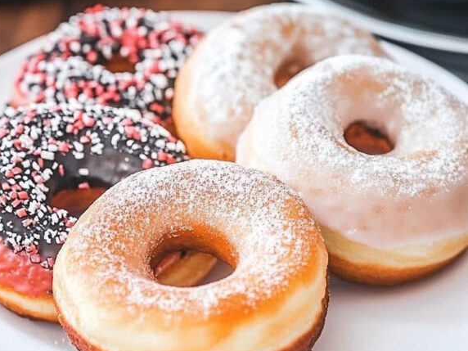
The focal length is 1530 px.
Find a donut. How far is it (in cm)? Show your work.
Location: (208, 314)
Edges: (54, 294), (326, 268)
Apparent size = √((326 - 54)² + (294 - 268)²) = 273 px
True size ≈ 8.7 cm
Depth = focal length × true size / apparent size = 1530 × 8.7 / 273 = 48.8 cm
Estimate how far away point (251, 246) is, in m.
0.499
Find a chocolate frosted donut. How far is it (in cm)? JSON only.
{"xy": [43, 190], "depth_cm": 54.1}
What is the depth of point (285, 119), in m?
0.532
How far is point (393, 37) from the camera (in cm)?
64.4
